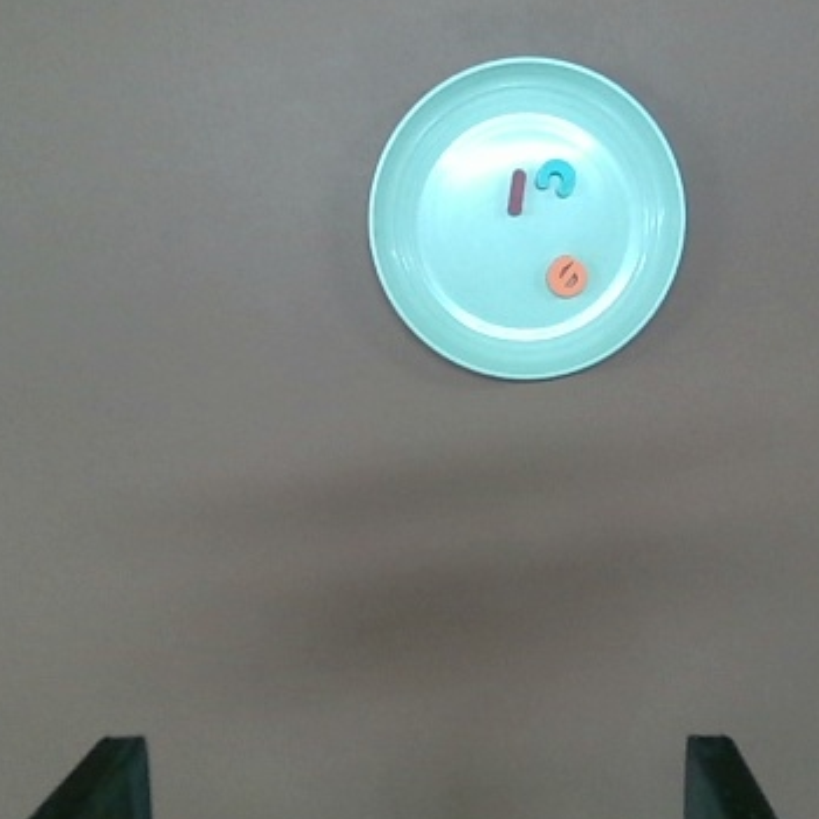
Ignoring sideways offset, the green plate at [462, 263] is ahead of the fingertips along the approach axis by 433 mm.
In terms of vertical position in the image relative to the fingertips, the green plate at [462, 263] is further up.
